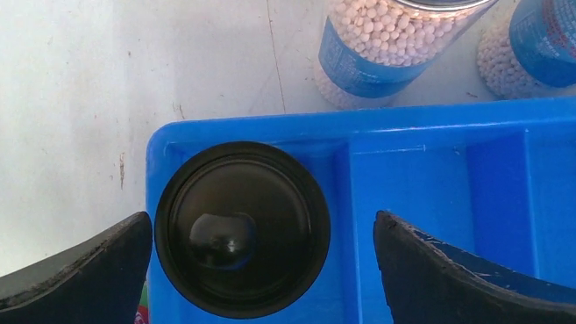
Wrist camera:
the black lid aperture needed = 6.0 centimetres
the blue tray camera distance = 19.2 centimetres
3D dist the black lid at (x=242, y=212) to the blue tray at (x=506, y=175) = 14.7 centimetres
